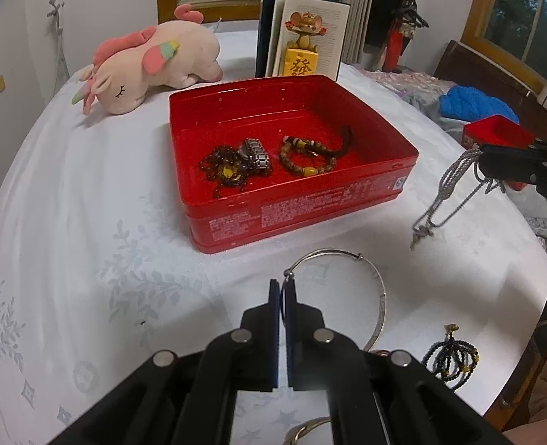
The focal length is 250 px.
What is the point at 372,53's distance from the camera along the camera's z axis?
190.6 centimetres

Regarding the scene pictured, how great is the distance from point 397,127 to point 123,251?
0.478 meters

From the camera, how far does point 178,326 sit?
18.2cm

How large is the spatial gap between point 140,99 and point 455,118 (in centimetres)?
91.4

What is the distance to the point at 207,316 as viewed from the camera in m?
0.189

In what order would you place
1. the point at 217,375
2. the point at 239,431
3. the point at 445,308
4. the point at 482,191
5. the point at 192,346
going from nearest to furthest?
the point at 217,375 → the point at 239,431 → the point at 192,346 → the point at 445,308 → the point at 482,191

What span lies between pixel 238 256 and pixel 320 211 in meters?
0.089

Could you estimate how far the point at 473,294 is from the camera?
203 mm

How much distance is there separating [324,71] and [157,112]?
378mm

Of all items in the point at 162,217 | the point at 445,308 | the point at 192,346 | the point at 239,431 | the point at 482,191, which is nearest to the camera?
the point at 239,431

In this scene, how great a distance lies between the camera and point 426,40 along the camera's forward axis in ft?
5.703

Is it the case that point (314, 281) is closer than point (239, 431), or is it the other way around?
point (239, 431)

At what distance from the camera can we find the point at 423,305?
0.199 metres

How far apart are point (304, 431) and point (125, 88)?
0.532m

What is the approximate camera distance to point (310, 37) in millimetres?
405

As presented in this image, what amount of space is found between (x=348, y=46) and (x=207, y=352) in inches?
95.66

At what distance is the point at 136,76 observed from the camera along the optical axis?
0.339 meters

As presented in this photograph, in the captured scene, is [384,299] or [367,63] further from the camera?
[367,63]

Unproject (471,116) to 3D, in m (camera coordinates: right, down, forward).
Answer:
(0.662, -0.367, 0.584)

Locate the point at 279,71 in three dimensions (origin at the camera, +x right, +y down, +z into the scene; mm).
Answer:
(11, -330, 475)

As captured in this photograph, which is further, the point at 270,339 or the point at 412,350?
the point at 412,350

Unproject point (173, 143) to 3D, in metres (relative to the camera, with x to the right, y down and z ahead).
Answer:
(-0.098, -0.077, 0.221)

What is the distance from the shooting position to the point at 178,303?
0.638 feet
